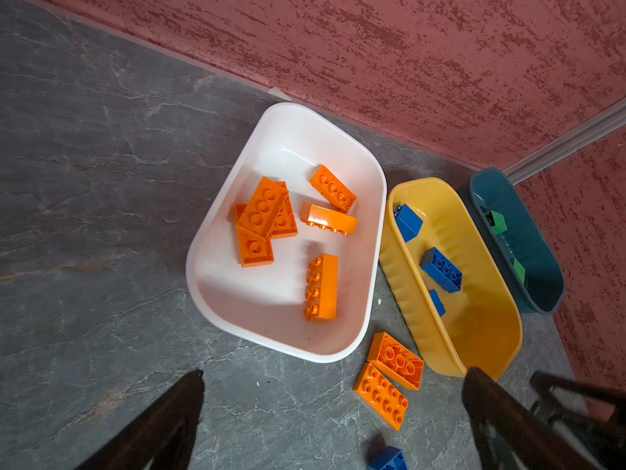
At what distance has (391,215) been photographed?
1.013ft

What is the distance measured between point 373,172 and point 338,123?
0.139 metres

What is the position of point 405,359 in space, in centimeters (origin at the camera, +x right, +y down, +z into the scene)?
(11.3, 14.1, 31.4)

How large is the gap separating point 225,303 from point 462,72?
1.513 ft

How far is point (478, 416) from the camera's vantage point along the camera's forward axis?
8.2 cm

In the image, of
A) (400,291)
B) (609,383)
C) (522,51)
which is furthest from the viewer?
(609,383)

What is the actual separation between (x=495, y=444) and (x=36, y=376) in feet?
0.895

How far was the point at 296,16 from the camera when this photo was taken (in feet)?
1.080

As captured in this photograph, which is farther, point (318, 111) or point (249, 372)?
point (318, 111)

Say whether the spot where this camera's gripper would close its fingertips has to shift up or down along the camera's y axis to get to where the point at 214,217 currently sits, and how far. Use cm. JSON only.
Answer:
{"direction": "up", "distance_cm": 6.4}

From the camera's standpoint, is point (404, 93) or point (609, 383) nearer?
point (404, 93)

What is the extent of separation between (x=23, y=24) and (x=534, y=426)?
1.526 ft

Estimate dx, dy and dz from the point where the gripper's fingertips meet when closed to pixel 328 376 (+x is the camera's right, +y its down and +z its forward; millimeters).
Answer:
(10, 88, 183)

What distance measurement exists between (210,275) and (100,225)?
0.323ft

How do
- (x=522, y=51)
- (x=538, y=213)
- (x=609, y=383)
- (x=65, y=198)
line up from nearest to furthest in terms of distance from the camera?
(x=65, y=198)
(x=522, y=51)
(x=609, y=383)
(x=538, y=213)

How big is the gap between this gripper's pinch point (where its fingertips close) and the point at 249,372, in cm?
18.1

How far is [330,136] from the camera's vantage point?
0.330 meters

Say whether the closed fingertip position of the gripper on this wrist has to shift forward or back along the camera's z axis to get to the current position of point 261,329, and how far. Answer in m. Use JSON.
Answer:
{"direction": "forward", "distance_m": 0.169}

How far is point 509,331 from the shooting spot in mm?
348

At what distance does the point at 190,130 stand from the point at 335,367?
0.295 metres

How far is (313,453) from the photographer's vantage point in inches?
9.73

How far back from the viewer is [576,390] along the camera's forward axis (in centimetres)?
22.3

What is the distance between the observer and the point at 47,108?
0.260 metres

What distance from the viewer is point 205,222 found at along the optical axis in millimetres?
214

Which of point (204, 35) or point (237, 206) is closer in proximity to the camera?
point (237, 206)

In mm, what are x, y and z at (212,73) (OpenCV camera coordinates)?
(-130, -198, 356)

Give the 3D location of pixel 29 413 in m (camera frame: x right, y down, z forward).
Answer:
(-0.185, 0.110, 0.189)
